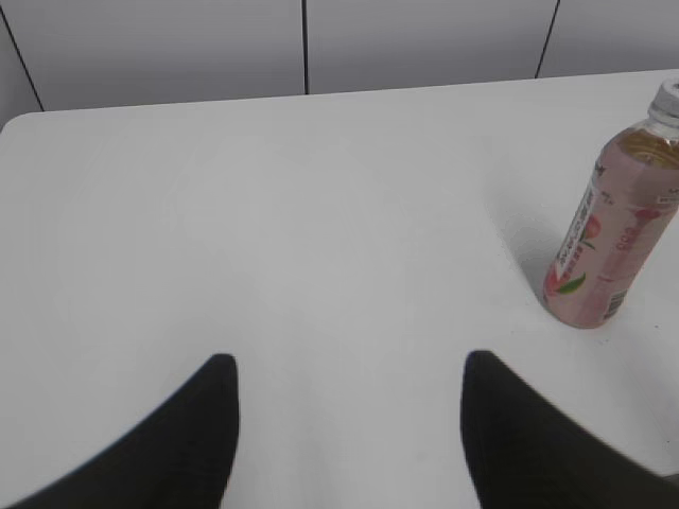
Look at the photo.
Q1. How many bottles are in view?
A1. There is one bottle.

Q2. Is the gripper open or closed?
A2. It's open.

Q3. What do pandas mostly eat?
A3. Pandas mostly eat bamboo.

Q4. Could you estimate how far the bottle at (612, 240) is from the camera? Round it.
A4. 38 centimetres

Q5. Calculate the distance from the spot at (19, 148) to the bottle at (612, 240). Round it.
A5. 64 centimetres

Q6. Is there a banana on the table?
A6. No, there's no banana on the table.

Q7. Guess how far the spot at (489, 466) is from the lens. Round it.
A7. 10 centimetres

